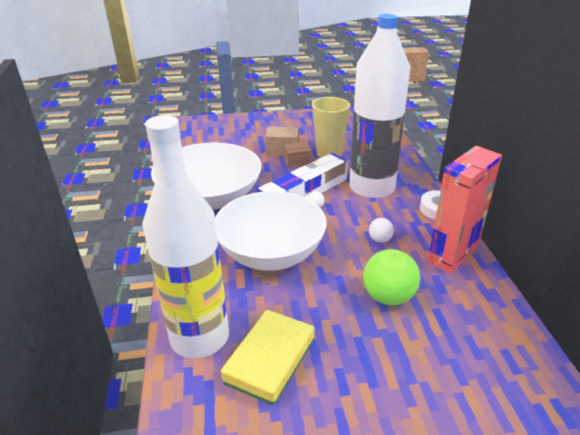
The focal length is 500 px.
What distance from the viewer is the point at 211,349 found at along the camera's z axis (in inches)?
25.06

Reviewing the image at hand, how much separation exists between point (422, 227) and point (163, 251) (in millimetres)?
475

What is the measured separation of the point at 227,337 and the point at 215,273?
0.397 feet

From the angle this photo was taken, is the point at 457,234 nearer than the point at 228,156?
Yes

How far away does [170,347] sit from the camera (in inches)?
25.66

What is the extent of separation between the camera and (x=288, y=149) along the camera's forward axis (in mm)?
1008

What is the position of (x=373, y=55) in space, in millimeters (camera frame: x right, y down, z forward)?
(133, -257, 793)

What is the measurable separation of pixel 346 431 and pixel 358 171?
1.591 ft

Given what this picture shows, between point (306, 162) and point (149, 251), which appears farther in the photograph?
point (306, 162)

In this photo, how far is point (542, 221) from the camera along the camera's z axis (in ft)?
3.15

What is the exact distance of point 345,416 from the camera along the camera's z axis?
56.4cm

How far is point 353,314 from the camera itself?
2.260 feet

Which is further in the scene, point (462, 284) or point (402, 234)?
point (402, 234)

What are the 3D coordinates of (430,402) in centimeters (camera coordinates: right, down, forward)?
(16.2, 21.5, 57.4)

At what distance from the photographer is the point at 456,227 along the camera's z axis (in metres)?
0.71

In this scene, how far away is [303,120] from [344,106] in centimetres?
19.8

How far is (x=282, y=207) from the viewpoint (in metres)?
0.84

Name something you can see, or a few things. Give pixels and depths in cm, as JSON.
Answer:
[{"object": "block", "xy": [296, 154], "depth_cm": 100.3}, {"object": "bowl", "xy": [270, 229], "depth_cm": 83.6}, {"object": "ball", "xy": [381, 230], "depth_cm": 79.1}, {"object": "box", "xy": [311, 177], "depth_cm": 90.1}]
